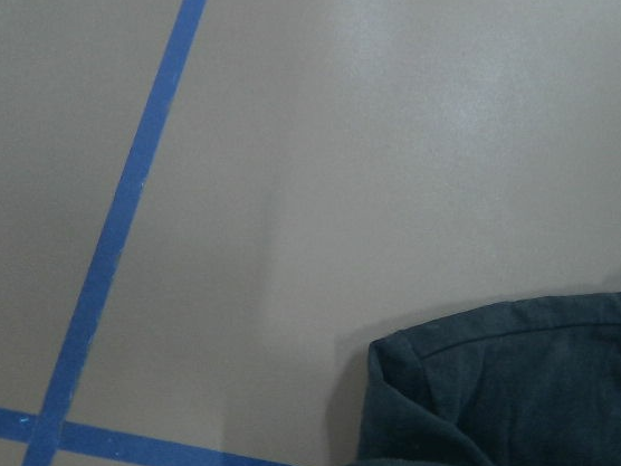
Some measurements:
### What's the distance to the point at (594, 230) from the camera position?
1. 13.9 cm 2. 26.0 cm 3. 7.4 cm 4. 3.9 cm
2

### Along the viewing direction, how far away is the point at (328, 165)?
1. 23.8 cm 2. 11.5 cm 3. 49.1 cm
1

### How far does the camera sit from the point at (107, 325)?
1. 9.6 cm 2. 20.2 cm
2

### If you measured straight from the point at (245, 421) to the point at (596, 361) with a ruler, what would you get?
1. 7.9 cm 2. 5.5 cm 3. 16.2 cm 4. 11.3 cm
3

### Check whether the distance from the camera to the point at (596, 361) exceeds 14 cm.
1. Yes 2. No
1

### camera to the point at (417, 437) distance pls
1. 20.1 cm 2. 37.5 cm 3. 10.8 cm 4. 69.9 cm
1

